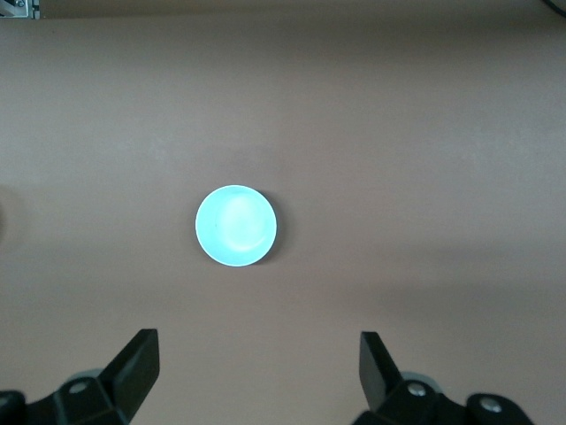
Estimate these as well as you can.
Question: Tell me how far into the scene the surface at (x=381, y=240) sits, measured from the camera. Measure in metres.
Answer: 0.529 metres, roughly.

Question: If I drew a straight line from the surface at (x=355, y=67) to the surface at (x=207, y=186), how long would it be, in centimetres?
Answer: Roughly 29.2 centimetres.

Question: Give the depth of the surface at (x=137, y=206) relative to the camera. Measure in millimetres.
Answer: Looks like 556 millimetres.

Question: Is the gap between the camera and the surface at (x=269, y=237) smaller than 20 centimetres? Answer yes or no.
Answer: no

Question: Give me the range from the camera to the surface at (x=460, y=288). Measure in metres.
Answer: That's 0.524 metres.

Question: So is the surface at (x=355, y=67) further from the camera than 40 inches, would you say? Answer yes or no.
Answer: no

